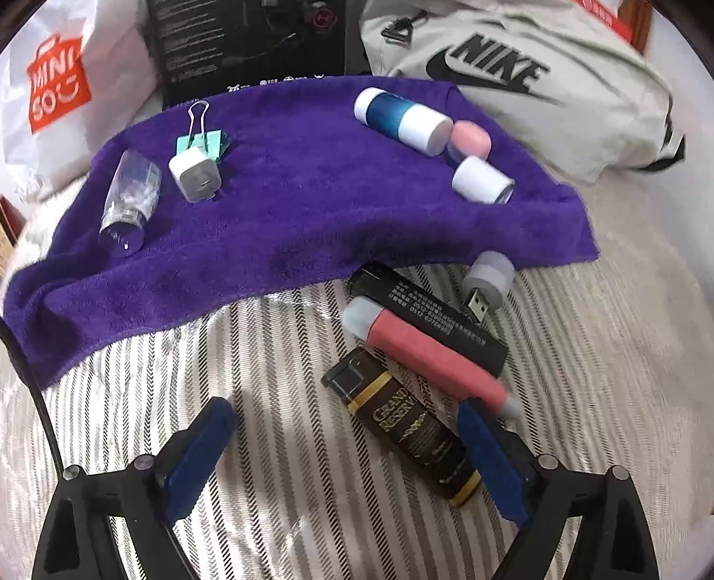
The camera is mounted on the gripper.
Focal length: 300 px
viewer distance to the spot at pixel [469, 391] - 0.11 metres
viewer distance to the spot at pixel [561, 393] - 0.12 metres
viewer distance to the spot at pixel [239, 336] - 0.13 metres
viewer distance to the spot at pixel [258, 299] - 0.14 metres
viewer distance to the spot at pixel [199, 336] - 0.12 metres
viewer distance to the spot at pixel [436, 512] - 0.09 metres
